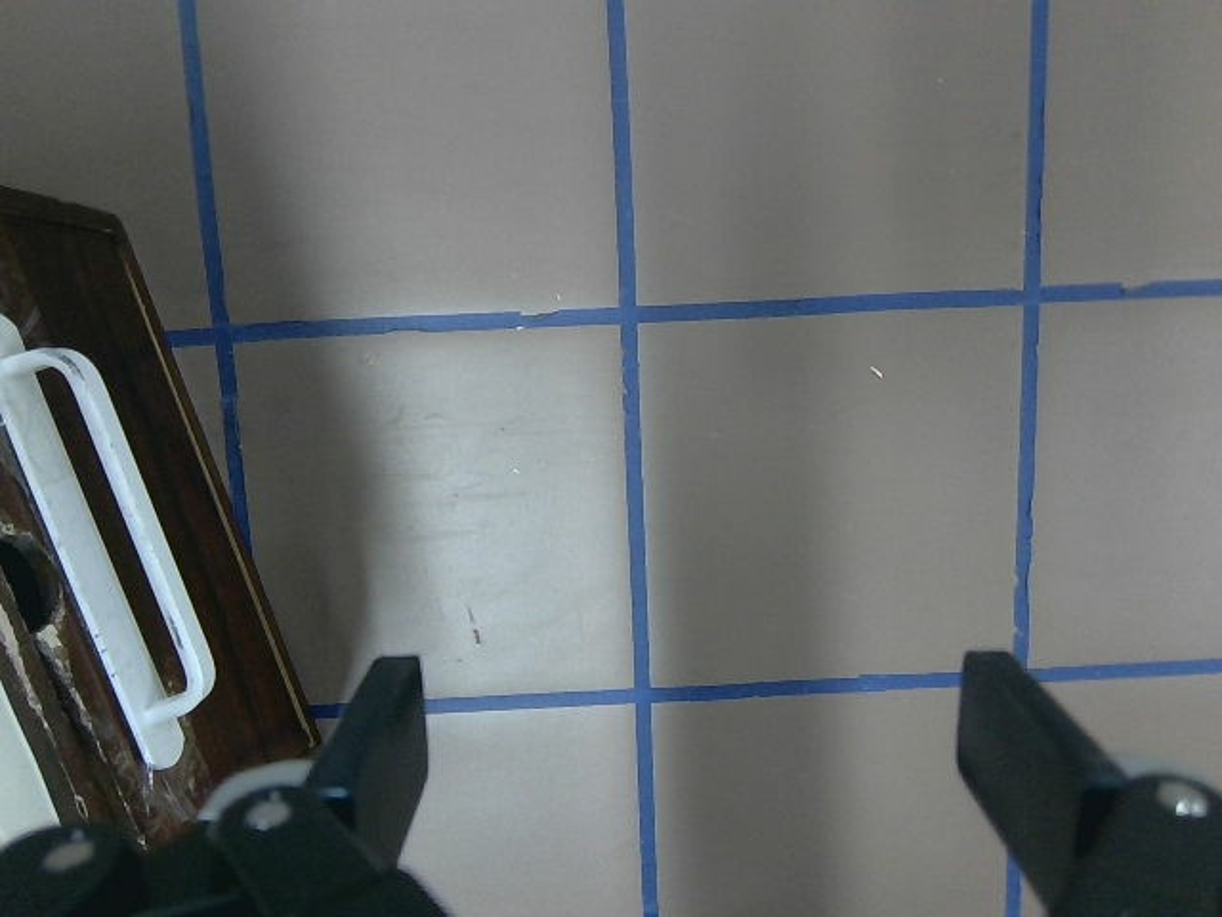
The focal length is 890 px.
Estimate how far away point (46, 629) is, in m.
0.343
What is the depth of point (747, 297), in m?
0.519
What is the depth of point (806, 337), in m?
0.524
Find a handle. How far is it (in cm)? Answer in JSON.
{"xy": [149, 711], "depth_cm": 37.2}
